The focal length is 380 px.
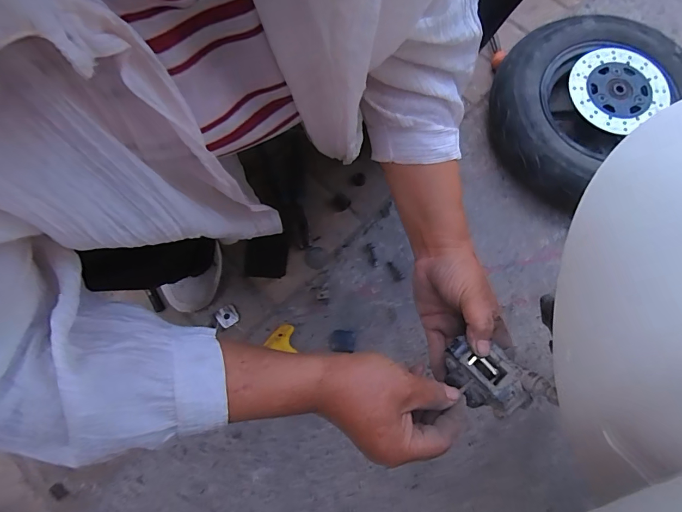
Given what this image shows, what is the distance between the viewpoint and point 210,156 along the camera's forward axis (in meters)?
0.259

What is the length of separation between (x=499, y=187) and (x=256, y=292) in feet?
1.474

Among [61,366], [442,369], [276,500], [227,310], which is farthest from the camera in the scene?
[227,310]

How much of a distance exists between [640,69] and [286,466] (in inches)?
32.01

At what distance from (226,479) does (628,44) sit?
90.9 centimetres

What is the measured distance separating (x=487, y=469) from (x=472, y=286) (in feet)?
1.140

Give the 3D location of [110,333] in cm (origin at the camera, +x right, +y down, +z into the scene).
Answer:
(-15.1, 5.1, 26.8)

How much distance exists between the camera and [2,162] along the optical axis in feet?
0.599

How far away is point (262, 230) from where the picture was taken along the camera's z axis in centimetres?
43.0

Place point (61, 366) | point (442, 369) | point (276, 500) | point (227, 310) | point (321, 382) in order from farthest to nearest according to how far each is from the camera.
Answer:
1. point (227, 310)
2. point (276, 500)
3. point (442, 369)
4. point (321, 382)
5. point (61, 366)

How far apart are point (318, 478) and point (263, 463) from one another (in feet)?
0.266

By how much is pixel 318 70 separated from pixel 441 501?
0.559 metres

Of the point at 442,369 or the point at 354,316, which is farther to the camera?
the point at 354,316

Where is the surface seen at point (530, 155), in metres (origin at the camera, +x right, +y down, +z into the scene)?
(0.297, -0.156, 0.573)

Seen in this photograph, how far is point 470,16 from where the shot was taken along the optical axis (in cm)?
29.2

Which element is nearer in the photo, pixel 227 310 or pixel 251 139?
pixel 251 139

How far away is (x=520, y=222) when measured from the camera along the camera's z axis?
2.040 ft

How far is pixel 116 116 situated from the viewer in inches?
8.87

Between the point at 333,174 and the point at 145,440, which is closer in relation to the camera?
the point at 145,440

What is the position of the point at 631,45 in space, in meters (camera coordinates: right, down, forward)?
(0.482, -0.349, 0.597)

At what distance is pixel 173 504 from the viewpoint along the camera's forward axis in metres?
0.546

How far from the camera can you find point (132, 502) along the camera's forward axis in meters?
0.546

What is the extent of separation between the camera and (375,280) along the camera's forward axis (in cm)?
61.2
